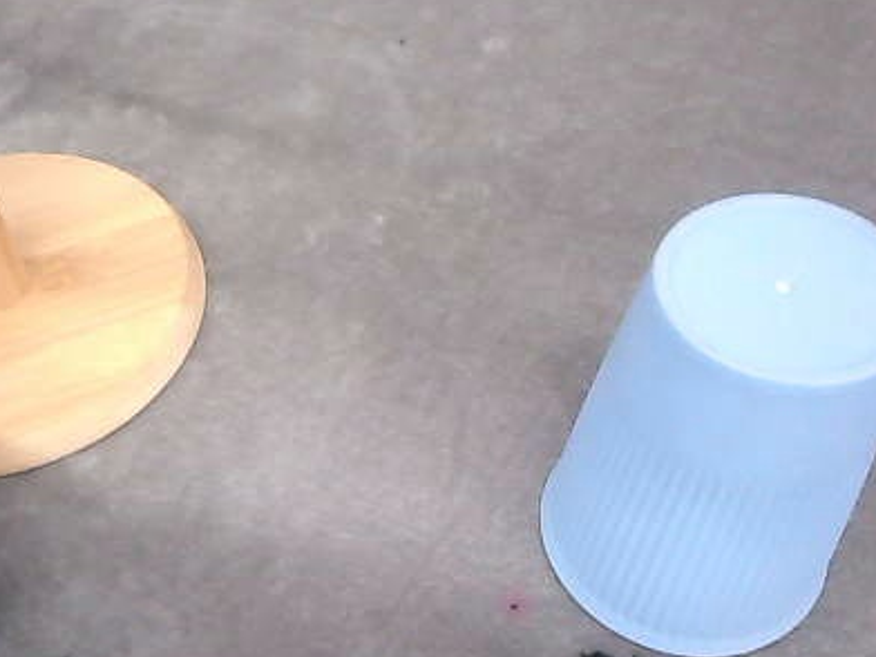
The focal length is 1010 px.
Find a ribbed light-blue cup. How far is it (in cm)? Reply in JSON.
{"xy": [709, 472], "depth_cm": 23.6}
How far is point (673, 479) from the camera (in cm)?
24.4
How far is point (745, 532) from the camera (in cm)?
24.8
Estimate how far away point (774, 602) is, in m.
0.275
